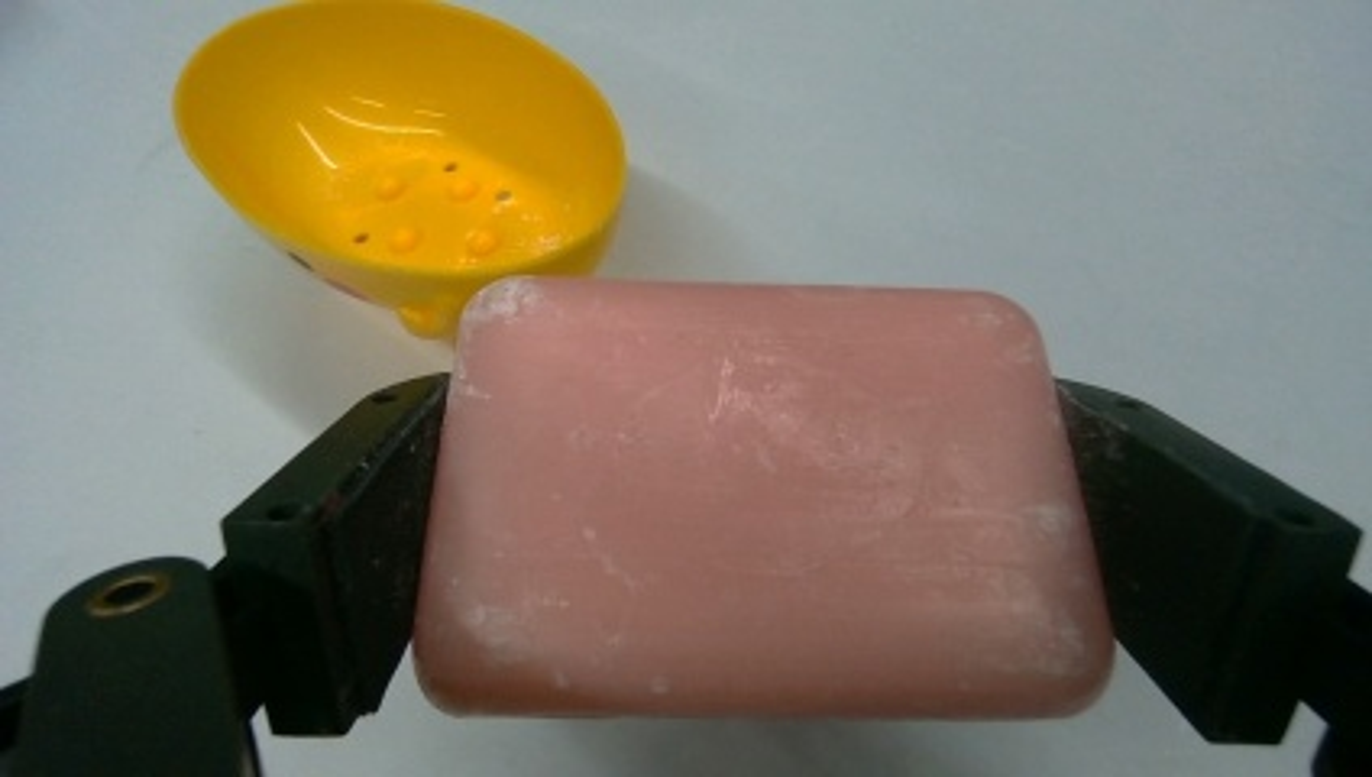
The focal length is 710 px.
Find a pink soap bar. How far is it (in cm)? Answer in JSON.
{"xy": [758, 526], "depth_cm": 7.6}
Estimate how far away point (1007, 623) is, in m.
0.073
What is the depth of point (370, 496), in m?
0.070
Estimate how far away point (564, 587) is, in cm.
7.3
